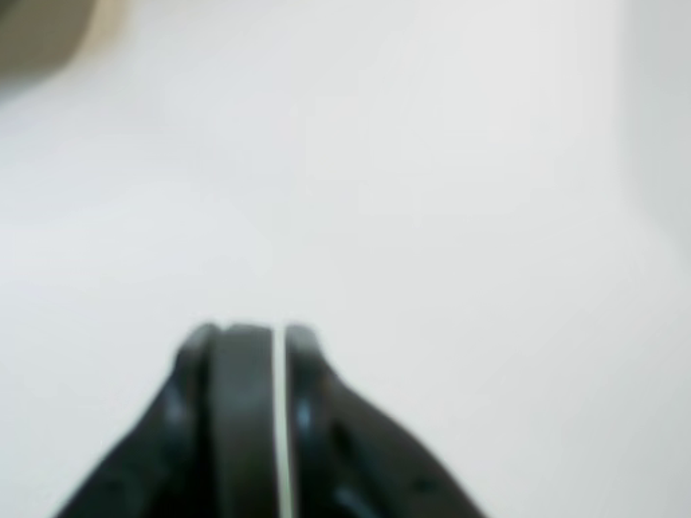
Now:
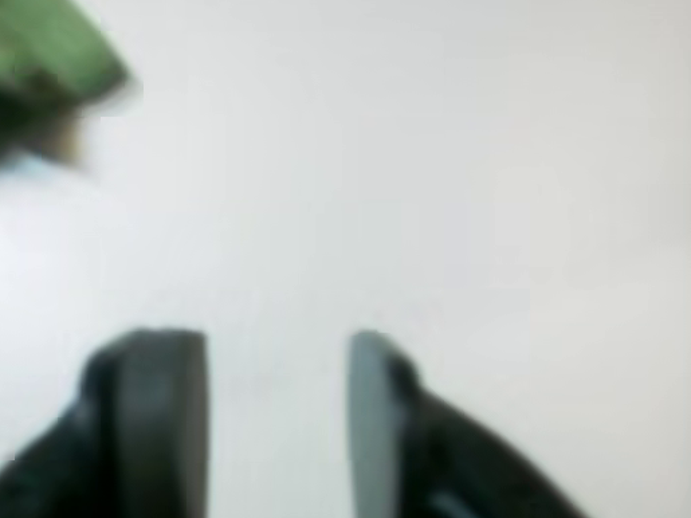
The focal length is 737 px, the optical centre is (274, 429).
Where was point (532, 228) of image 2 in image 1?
out of view
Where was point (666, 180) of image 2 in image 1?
out of view
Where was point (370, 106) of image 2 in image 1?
out of view
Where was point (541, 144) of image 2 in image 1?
out of view
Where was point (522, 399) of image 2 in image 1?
out of view
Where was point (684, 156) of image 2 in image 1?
out of view
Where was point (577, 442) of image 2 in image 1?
out of view
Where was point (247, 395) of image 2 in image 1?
out of view
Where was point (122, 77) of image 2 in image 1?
out of view
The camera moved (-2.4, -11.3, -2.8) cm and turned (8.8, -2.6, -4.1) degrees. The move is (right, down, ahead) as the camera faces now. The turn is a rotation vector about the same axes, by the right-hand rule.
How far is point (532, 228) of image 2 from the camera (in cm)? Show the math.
Same point in image 1: out of view, so can't triangulate
Estimated depth ≈ 26.0 cm
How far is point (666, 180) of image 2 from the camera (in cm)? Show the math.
Same point in image 1: out of view, so can't triangulate
Estimated depth ≈ 26.5 cm
